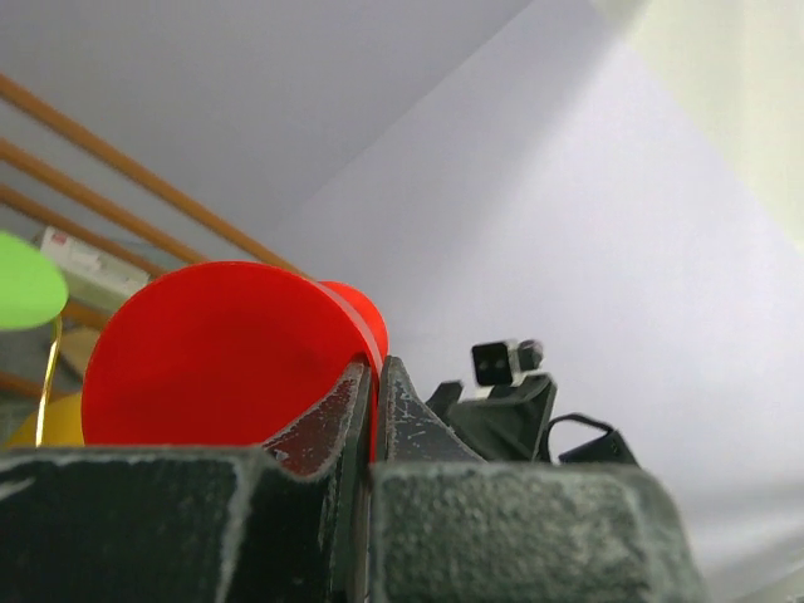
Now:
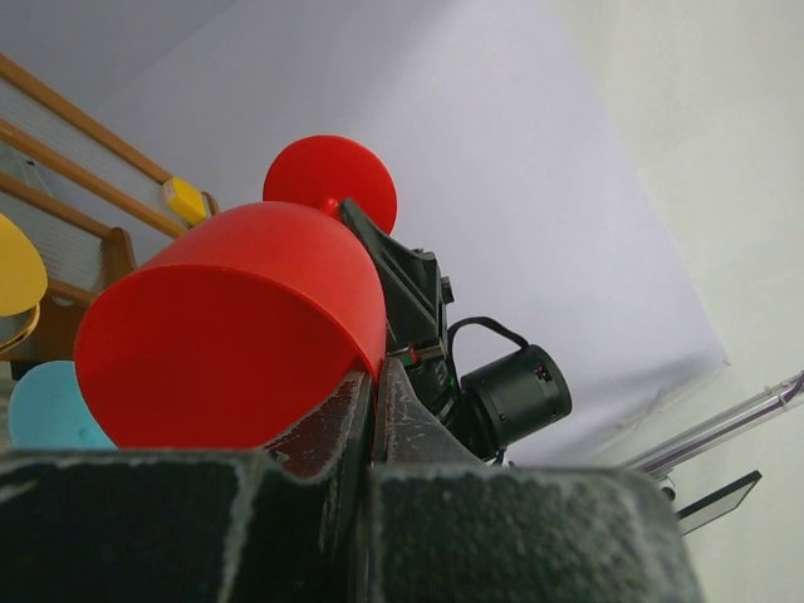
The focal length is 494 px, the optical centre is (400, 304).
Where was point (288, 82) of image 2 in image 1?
[421, 194]
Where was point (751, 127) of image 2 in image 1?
out of view
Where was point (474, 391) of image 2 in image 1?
moved
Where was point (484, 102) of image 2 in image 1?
[605, 192]
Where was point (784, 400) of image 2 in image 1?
out of view
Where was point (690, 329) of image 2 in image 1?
out of view
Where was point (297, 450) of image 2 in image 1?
on the gripper
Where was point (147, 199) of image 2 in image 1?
hidden
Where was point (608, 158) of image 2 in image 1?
[752, 234]
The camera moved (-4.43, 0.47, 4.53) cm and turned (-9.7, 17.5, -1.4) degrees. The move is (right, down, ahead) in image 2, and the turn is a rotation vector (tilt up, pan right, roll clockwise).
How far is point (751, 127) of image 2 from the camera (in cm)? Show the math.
Match in image 1: out of view, so can't triangulate
Depth by eye: about 84.1 cm
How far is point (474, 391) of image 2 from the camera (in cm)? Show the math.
Match in image 1: it moved, so can't triangulate
Depth by eye: about 32.7 cm
